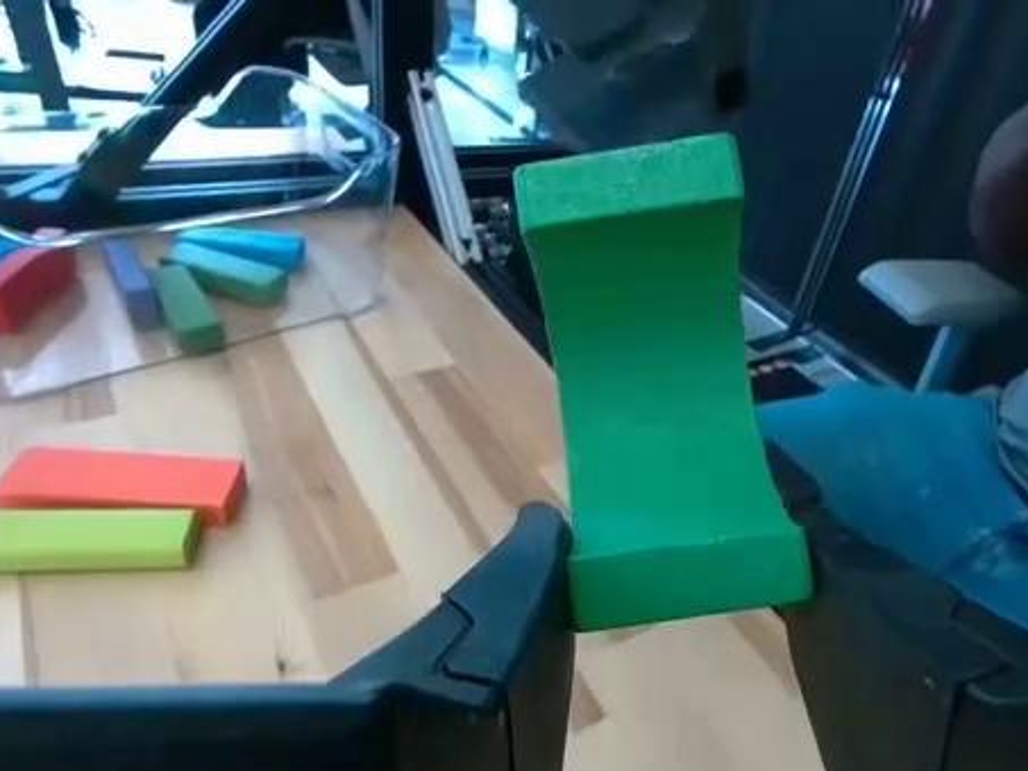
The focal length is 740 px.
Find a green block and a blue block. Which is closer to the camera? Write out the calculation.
Green block: pixel (686, 536), depth ≈ 9.1 cm
Blue block: pixel (273, 248), depth ≈ 40.2 cm
Depths: 9.1 < 40.2
Closer: green block
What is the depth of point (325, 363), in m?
0.424
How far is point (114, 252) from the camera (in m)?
0.345
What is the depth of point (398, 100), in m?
0.556
